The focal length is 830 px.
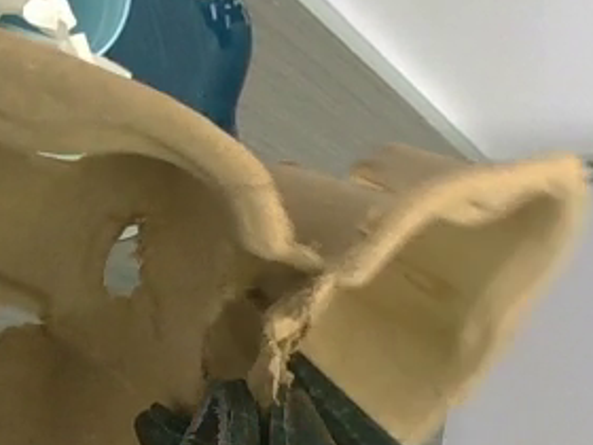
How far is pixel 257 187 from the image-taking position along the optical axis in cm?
14.4

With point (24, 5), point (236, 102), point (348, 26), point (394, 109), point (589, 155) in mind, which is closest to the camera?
point (24, 5)

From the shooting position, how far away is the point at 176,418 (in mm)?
157

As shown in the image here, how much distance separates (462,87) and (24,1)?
684 millimetres

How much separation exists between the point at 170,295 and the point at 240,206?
0.038 metres

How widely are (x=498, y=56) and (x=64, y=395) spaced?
78.2 cm

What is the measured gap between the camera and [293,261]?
145 millimetres

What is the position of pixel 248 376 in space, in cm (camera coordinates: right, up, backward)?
(-0.8, -2.7, -14.4)

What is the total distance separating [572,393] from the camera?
3.161 ft

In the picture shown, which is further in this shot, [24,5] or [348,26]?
[348,26]

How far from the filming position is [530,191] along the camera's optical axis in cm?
16.7

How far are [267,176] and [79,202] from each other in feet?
0.166

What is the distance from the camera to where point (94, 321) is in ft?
0.606

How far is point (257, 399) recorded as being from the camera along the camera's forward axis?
0.441ft

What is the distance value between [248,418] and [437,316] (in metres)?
0.088

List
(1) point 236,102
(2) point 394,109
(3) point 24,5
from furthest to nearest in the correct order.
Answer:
1. (2) point 394,109
2. (1) point 236,102
3. (3) point 24,5

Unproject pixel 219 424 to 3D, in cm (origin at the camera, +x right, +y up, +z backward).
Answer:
(-1.1, -2.9, -11.7)

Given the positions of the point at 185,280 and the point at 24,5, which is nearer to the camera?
the point at 185,280

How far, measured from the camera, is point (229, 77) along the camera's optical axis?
0.690m

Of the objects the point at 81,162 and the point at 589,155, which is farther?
the point at 589,155

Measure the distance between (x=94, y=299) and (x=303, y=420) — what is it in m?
0.081

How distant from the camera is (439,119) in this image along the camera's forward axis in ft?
3.298

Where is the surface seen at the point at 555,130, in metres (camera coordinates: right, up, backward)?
(0.309, 0.108, -1.012)
